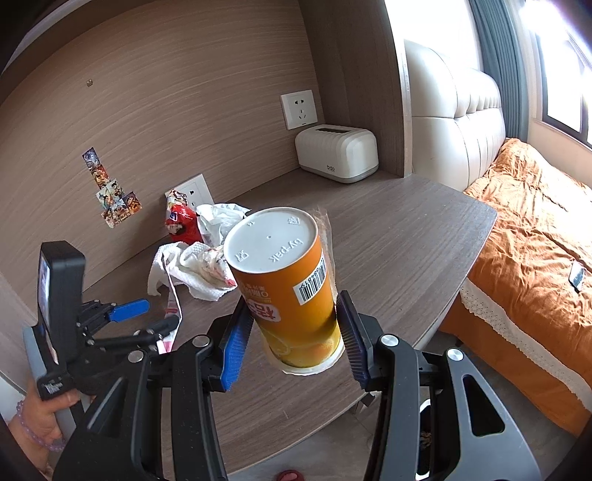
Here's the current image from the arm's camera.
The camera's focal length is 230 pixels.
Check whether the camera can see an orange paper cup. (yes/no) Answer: Yes.
